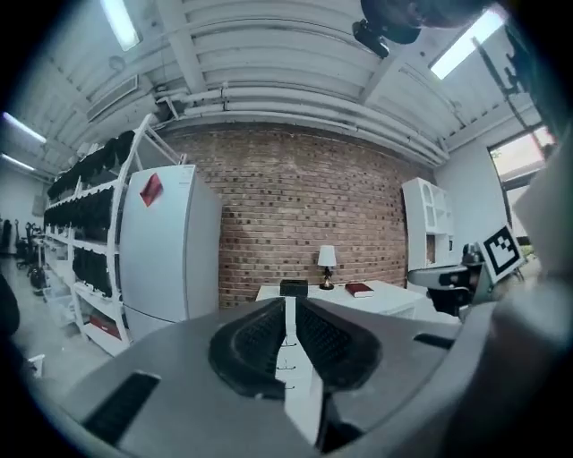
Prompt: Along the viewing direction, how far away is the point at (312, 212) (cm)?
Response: 129.5 centimeters

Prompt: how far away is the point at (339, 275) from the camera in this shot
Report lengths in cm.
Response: 124.8 centimeters

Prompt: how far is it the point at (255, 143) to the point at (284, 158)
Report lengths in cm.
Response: 37.6 centimeters

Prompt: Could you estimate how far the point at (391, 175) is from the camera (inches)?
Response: 58.3 inches

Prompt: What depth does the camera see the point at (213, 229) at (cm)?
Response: 97.0 centimeters

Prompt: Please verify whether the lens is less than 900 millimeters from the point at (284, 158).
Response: No

